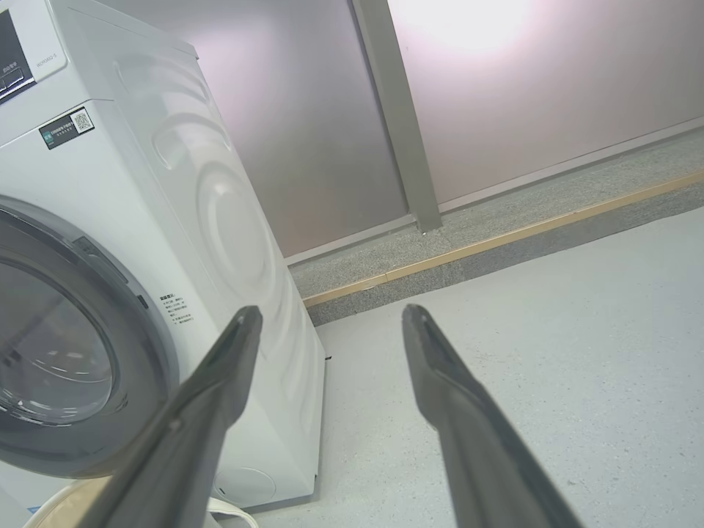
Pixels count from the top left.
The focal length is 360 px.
Query: What's the range from the camera to the spot at column 182, row 77?
[a] 332 mm
[b] 621 mm
Result: b
Query: What's the z-distance of the spot at column 622, row 380 from the camera?
[a] 706 mm
[b] 1461 mm
Result: a
Query: How much distance separates the camera from the spot at column 695, row 254?
[a] 452 mm
[b] 954 mm
Result: b
Query: Which is nearer to the camera, would you say: the spot at column 166, row 127 or the spot at column 559, row 39?
[a] the spot at column 559, row 39
[b] the spot at column 166, row 127
Result: b
Query: So how far away from us is the spot at column 205, row 154 in this picture?
[a] 376 mm
[b] 623 mm
Result: b
Query: So how far away from us is the spot at column 369, row 258 in this picture?
[a] 1275 mm
[b] 8364 mm
[c] 2386 mm
[d] 4468 mm
Result: a
